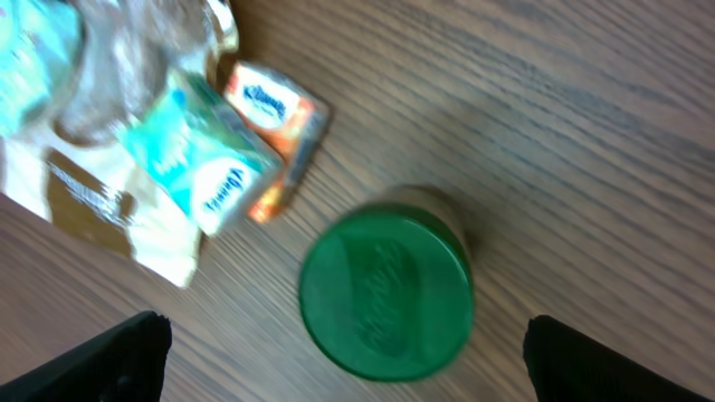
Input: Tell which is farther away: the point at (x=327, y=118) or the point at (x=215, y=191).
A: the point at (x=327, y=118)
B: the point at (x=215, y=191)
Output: A: the point at (x=327, y=118)
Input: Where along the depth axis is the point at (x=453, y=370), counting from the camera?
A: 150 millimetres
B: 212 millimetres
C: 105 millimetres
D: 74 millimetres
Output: B: 212 millimetres
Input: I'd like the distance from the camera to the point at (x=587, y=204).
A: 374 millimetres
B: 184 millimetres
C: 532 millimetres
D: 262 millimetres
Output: B: 184 millimetres
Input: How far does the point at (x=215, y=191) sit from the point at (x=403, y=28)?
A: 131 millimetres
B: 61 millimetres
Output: A: 131 millimetres
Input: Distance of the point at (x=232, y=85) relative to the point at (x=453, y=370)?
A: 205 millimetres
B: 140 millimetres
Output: A: 205 millimetres
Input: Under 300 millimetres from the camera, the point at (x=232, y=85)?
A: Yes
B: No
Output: A: Yes
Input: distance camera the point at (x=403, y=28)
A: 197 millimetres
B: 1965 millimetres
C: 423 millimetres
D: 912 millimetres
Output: A: 197 millimetres
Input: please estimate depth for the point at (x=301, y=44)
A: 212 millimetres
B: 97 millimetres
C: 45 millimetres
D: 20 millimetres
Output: A: 212 millimetres
